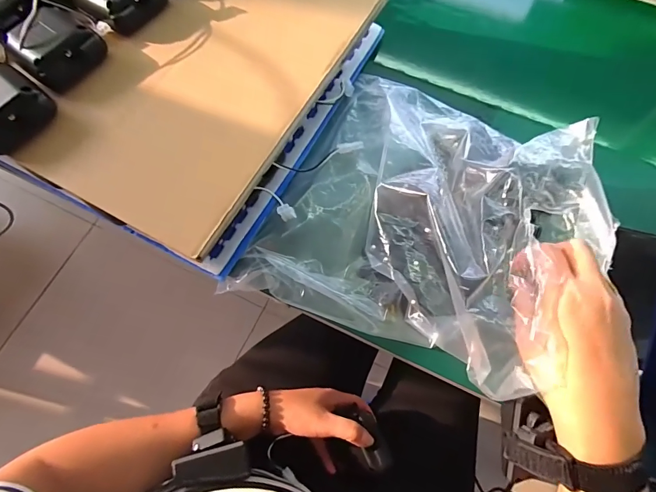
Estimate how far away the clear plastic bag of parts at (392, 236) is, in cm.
32.8
